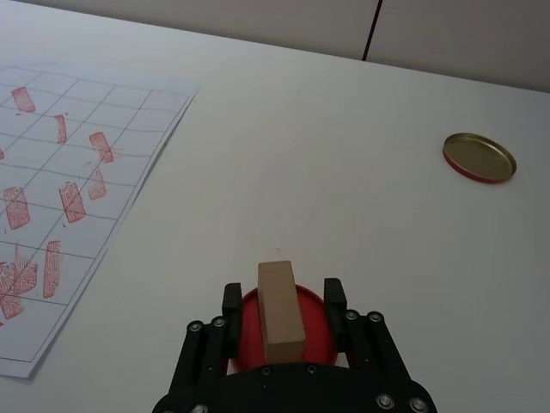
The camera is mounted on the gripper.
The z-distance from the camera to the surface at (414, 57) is 39.1 centimetres.
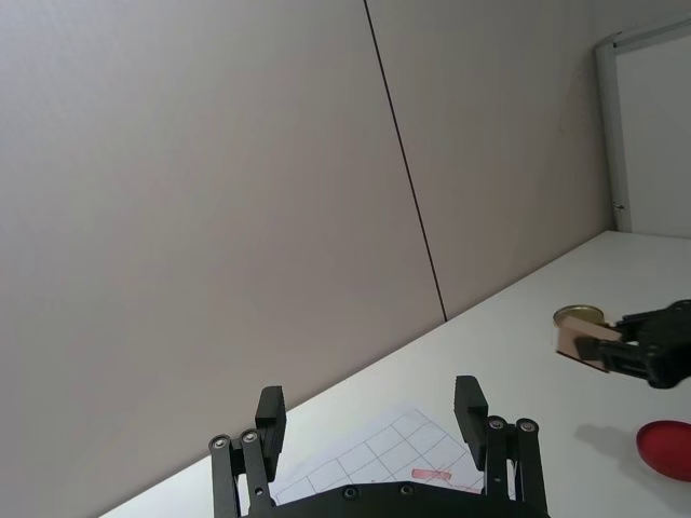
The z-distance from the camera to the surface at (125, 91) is 42.9 centimetres.
